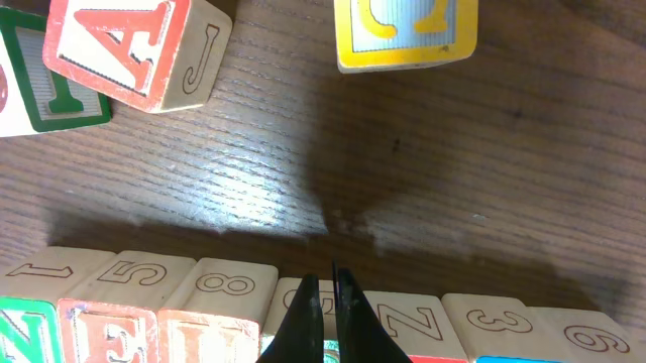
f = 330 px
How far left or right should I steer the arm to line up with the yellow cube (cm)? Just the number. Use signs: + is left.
-1.7
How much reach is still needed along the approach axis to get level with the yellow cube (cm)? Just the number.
0.6
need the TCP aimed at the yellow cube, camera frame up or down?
up
